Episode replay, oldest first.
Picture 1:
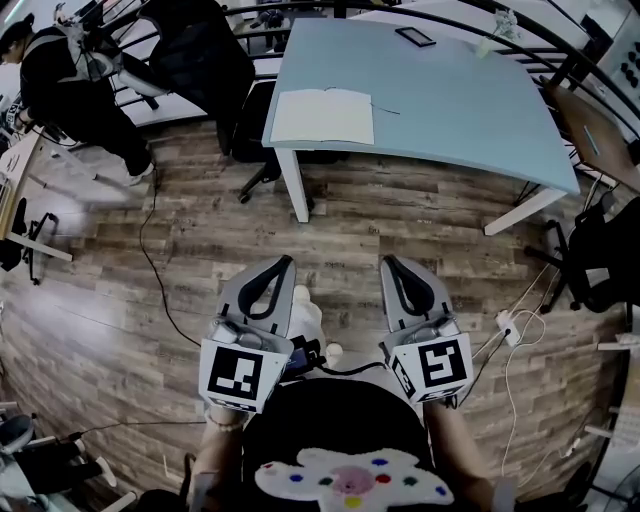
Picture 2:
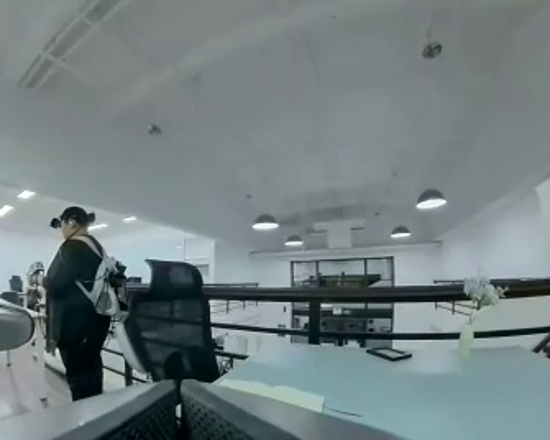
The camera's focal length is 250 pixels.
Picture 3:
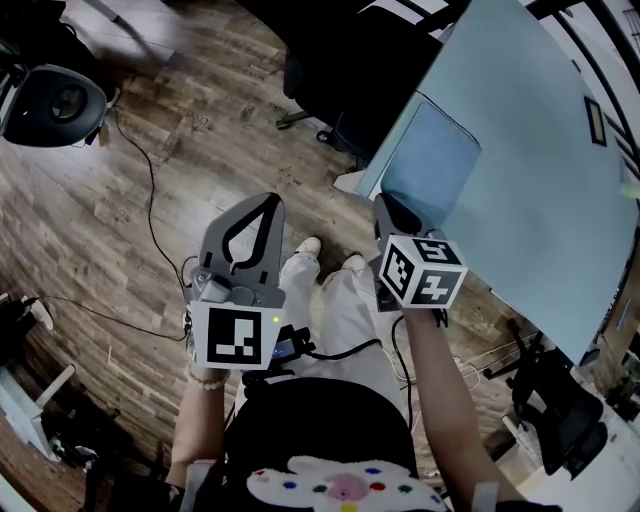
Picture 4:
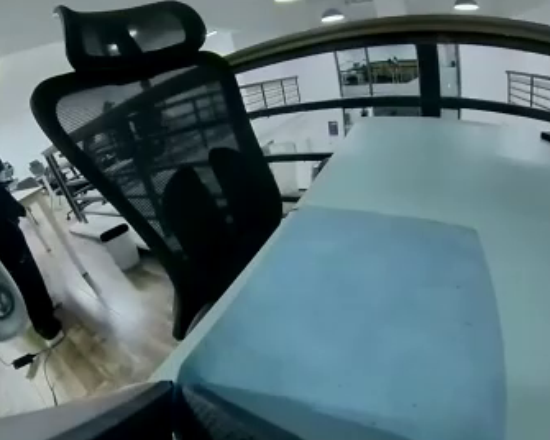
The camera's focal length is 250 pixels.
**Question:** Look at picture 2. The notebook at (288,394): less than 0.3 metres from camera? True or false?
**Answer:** false

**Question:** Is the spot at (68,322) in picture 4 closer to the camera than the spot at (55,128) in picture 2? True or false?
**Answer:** true

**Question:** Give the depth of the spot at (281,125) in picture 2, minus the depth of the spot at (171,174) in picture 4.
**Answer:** 3.56 metres

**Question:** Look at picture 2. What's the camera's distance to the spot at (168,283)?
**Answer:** 0.96 metres

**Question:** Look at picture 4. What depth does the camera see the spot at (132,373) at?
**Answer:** 0.92 metres

